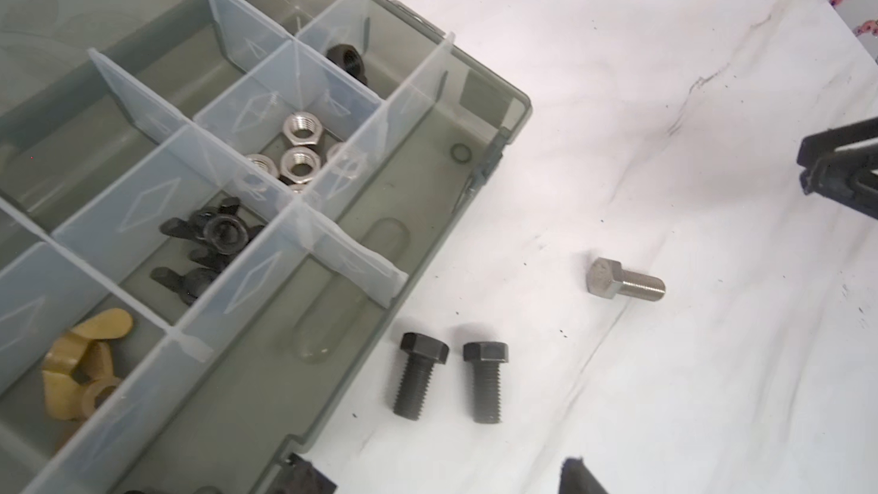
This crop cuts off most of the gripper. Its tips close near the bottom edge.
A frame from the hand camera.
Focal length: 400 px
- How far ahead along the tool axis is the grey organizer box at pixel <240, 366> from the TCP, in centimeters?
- 10.2 cm
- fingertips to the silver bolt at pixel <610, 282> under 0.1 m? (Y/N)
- N
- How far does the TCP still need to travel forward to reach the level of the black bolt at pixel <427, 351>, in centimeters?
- 10.6 cm
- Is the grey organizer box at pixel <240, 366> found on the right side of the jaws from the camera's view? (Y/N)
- N
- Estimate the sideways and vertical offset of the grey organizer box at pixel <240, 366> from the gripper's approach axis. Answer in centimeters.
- left 10.2 cm / down 5.4 cm
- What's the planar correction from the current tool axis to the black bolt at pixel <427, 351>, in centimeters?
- left 0.4 cm / down 4.9 cm
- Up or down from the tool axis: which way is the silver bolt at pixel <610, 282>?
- down
